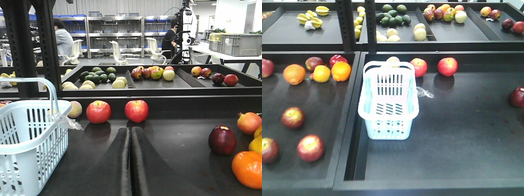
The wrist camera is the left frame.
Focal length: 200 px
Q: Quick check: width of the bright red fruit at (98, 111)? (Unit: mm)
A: 98 mm
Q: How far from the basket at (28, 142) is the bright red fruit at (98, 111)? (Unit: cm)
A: 39.4 cm
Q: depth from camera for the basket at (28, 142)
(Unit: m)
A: 0.392 m
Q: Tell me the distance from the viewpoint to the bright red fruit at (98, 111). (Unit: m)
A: 0.779 m
